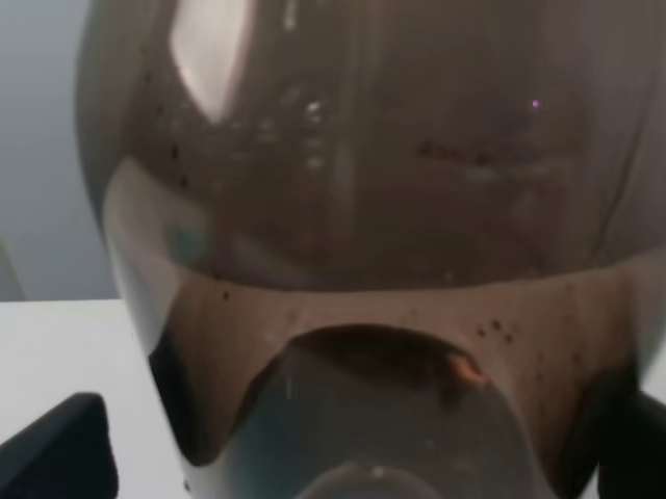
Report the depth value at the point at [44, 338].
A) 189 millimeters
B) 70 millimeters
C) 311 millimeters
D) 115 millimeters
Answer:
C
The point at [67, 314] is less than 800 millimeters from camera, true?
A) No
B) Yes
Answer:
B
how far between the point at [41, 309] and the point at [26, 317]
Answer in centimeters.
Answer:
0.8 centimeters
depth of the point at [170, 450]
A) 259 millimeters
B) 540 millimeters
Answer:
A
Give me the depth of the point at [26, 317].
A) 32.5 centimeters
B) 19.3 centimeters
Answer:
A
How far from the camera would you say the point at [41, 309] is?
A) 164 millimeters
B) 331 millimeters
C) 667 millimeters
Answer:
B
